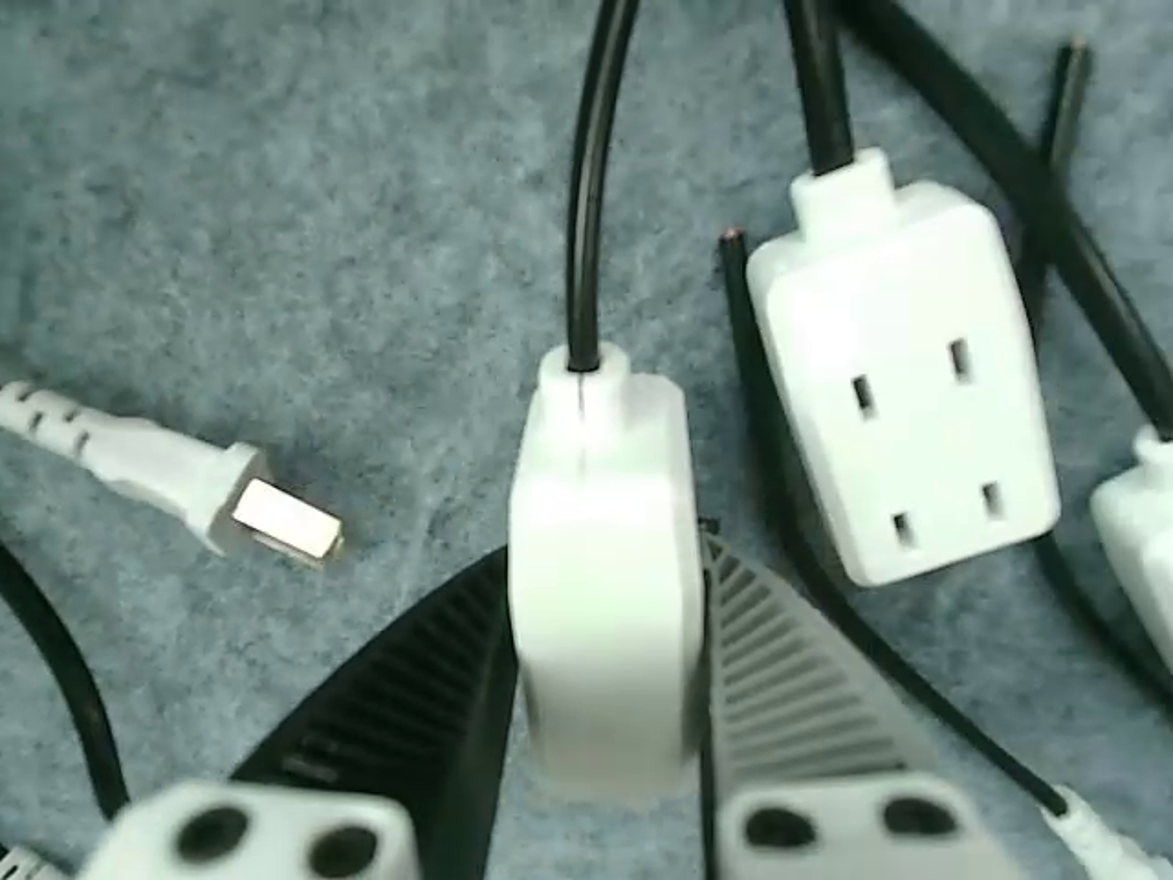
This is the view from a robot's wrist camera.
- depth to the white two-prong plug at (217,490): 4.6 inches
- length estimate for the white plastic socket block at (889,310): 2.2 inches
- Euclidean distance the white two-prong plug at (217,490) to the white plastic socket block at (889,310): 3.6 inches
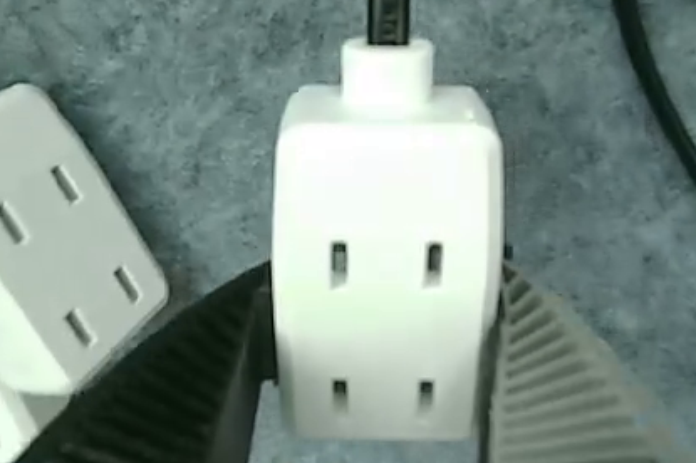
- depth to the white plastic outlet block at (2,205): 4.9 inches
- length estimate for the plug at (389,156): 2.2 inches
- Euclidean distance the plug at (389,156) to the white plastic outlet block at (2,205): 2.6 inches
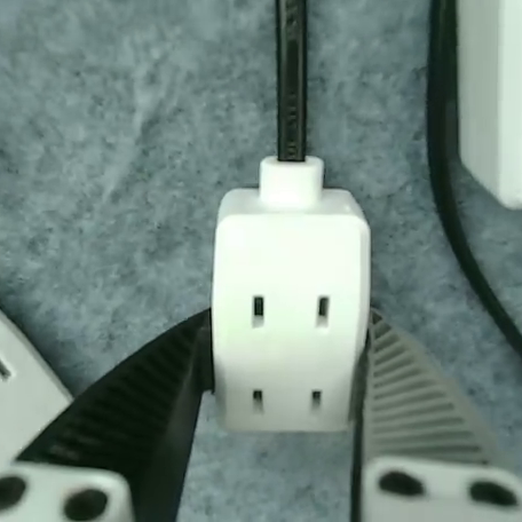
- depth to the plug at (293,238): 3.8 inches
